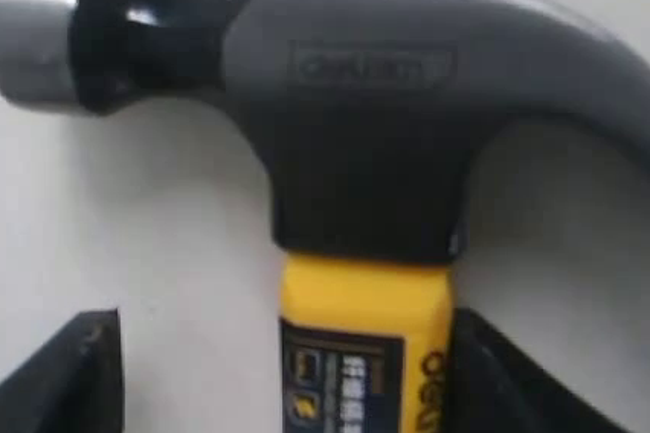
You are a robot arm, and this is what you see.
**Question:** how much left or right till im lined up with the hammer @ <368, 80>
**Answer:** Close to 10 millimetres to the right.

